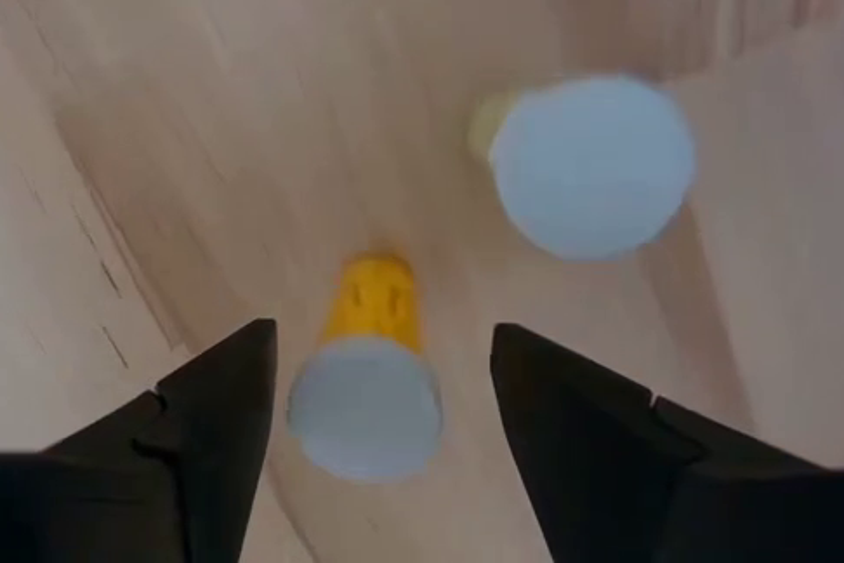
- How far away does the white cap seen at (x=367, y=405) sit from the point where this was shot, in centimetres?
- About 9.2 cm
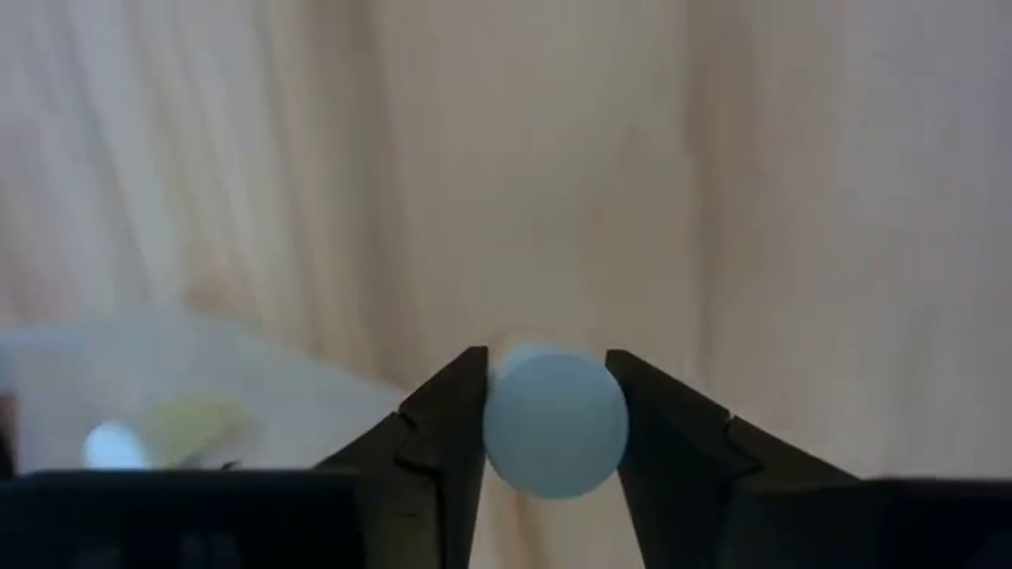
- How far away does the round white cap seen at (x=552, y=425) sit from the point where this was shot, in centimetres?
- About 8.6 cm
